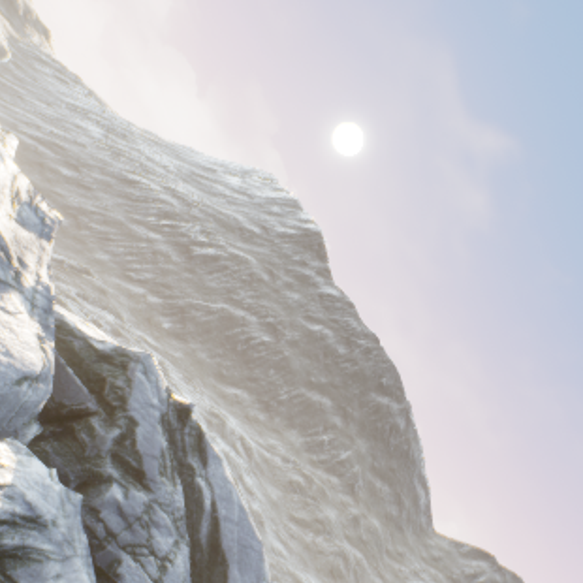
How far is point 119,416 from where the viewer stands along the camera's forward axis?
22.5 meters

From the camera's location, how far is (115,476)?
20.8 metres

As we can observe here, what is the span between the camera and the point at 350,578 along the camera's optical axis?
6947 cm

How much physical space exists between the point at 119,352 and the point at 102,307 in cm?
5216

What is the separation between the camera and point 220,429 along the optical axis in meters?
64.7

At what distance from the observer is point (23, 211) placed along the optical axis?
20504 mm

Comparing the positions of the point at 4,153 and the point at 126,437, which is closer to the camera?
the point at 4,153

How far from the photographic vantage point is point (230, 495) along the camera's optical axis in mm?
25572

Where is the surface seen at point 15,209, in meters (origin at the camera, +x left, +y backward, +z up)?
(8.11, -20.13, 2.31)

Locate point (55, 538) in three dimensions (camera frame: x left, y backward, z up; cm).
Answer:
(587, -1601, -640)

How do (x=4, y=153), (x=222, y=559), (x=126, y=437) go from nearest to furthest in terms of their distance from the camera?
(x=4, y=153)
(x=126, y=437)
(x=222, y=559)

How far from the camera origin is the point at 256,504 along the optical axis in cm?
6016

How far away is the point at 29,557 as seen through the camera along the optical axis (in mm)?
15034

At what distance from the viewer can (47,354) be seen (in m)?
18.2

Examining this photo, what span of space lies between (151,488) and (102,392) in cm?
414

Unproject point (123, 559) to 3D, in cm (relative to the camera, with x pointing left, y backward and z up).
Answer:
(507, -1906, -841)

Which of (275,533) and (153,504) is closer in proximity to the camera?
(153,504)

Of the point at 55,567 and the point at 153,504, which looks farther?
the point at 153,504

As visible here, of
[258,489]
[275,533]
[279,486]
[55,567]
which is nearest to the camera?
[55,567]

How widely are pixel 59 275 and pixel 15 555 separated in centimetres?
5988

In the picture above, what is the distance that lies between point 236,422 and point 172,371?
11454 mm

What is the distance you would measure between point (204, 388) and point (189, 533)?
59447mm

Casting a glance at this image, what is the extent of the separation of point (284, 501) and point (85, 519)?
181ft
